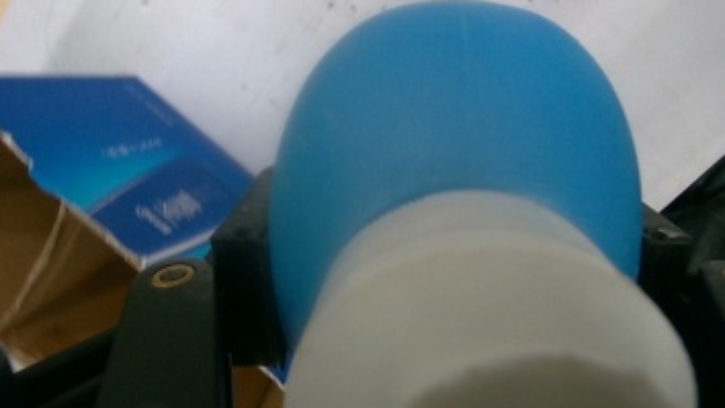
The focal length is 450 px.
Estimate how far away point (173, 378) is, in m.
0.064
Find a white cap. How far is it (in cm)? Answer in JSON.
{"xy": [480, 324], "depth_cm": 5.4}
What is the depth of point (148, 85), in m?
0.362
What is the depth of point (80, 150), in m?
0.245
